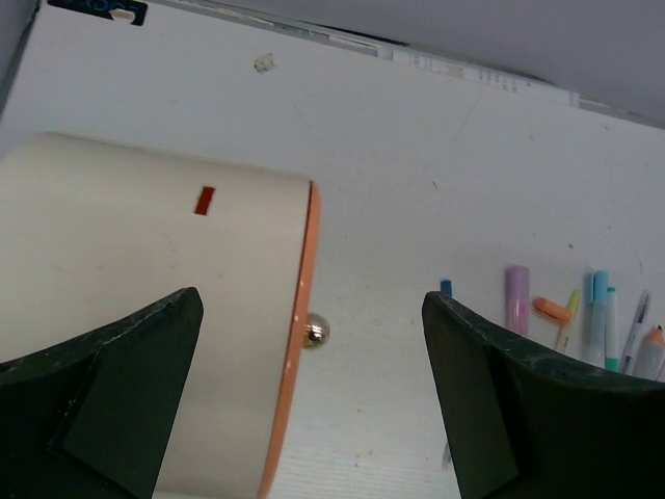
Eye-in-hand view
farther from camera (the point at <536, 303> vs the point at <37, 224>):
the point at <536, 303>
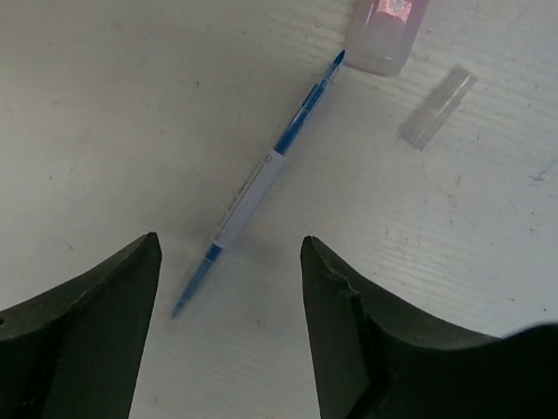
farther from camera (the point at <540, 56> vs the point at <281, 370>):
the point at <281, 370>
